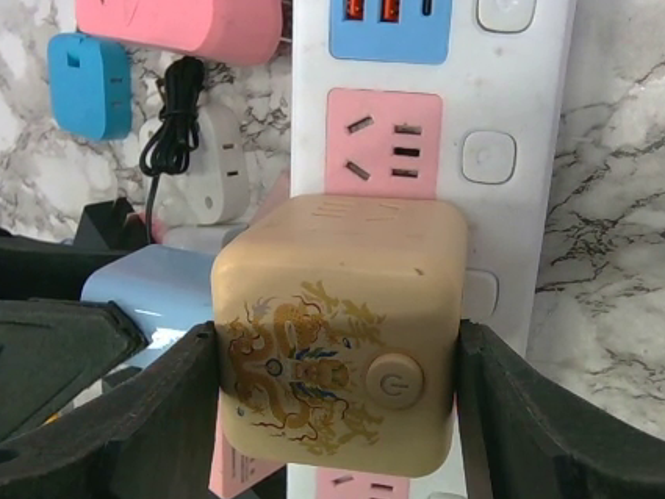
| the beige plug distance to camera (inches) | 5.2 |
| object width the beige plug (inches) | 2.1 |
